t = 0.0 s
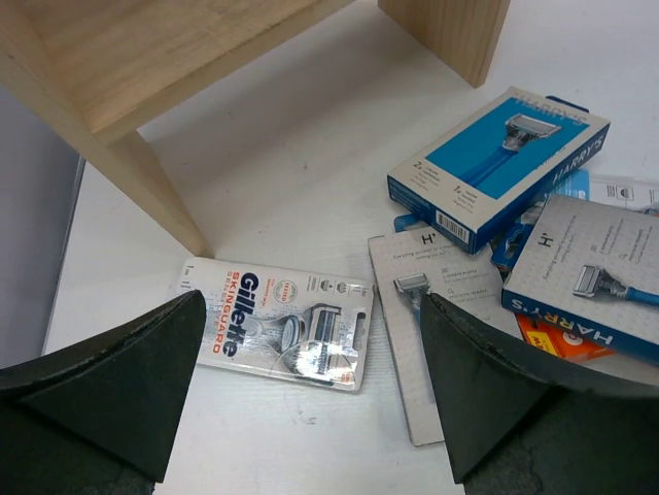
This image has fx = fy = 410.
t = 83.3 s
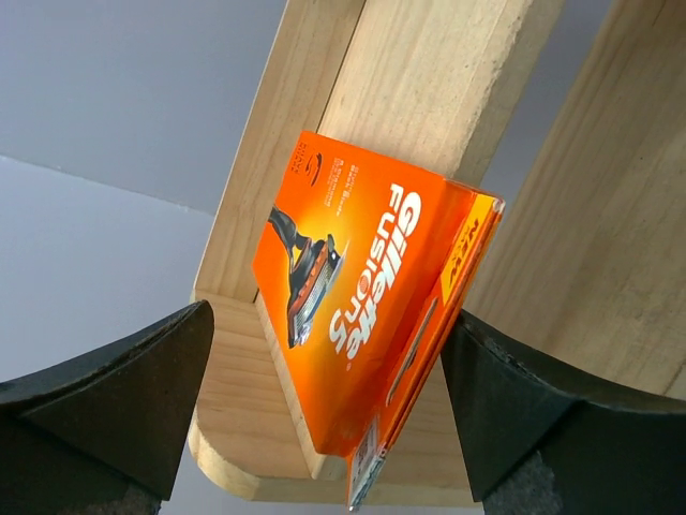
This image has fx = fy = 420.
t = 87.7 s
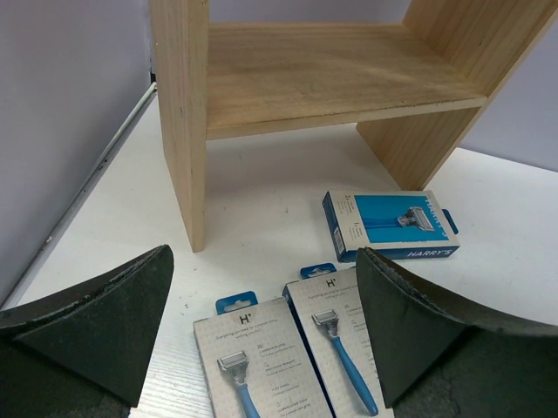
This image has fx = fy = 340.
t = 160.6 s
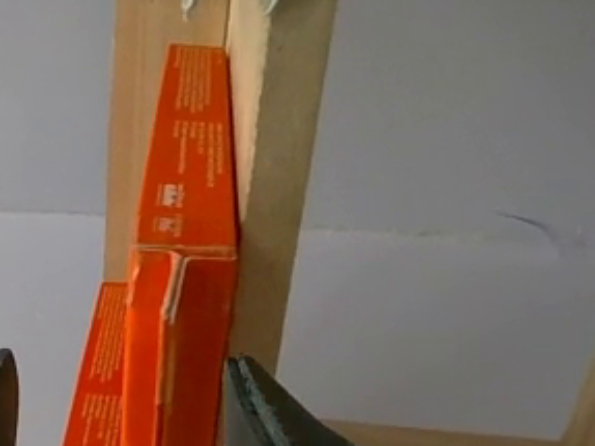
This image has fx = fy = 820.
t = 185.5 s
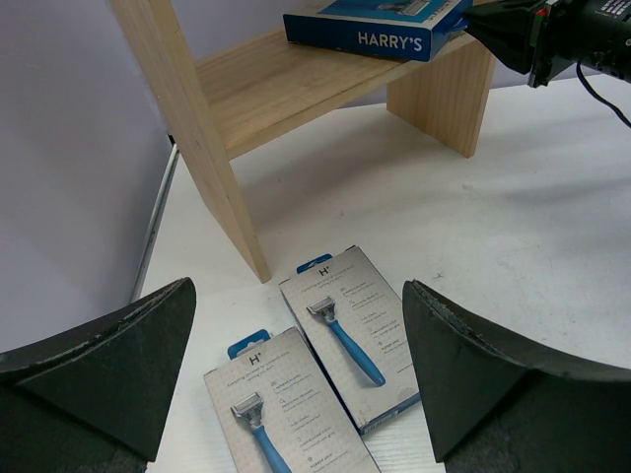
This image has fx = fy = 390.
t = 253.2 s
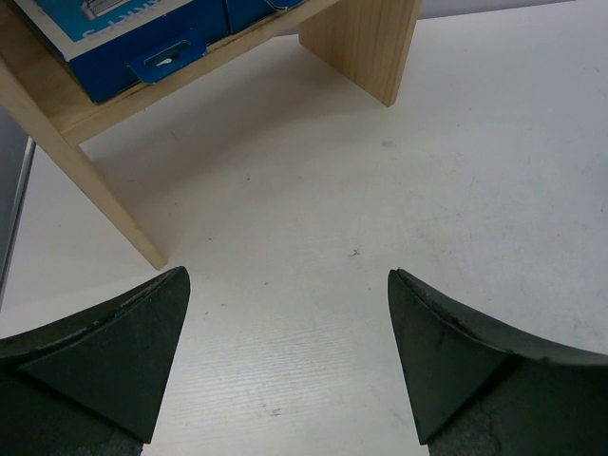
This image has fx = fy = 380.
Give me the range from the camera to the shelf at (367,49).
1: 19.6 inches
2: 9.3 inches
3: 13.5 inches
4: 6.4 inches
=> 1
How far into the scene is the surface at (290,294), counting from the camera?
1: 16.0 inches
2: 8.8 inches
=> 1
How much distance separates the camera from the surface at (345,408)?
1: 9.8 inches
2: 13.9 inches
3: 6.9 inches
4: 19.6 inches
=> 2
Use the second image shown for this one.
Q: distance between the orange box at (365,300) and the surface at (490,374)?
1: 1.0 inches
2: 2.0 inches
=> 2
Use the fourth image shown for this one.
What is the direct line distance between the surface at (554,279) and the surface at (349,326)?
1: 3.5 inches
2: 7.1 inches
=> 2
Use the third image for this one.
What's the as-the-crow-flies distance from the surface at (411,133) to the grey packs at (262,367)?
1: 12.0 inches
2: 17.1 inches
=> 2
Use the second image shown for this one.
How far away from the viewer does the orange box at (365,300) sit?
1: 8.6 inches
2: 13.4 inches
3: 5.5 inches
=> 3
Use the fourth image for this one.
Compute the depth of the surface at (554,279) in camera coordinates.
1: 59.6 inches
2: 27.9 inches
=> 2
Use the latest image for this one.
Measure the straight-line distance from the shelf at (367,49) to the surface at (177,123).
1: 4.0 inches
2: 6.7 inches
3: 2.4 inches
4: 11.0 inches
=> 4
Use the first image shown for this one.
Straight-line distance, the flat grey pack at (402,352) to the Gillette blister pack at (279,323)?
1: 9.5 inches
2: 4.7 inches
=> 2
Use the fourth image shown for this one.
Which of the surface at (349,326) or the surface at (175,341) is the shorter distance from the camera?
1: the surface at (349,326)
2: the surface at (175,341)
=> 2
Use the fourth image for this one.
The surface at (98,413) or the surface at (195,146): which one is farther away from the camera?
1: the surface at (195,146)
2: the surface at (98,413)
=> 2
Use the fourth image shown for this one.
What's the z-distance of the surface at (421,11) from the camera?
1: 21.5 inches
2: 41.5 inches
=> 1
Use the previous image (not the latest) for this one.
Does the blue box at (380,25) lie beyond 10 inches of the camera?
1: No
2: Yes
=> 2
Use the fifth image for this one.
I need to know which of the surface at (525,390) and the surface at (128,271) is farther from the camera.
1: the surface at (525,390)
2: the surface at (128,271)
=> 2
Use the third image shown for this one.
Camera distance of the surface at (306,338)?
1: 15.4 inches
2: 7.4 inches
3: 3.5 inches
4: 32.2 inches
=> 1
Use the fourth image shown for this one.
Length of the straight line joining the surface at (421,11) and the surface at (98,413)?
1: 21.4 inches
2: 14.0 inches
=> 2
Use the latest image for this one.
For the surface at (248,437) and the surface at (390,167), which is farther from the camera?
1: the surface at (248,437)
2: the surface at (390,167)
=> 2
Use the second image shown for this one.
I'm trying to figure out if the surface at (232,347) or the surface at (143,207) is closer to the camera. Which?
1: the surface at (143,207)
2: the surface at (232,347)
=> 2
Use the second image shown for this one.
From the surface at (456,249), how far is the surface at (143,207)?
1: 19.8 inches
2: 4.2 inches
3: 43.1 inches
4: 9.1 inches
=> 1
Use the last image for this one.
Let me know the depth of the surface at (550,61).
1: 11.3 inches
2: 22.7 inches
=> 2
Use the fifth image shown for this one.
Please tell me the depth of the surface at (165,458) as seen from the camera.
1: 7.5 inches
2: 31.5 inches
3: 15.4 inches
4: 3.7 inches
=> 3
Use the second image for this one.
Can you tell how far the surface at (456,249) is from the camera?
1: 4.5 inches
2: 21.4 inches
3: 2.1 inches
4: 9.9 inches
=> 1
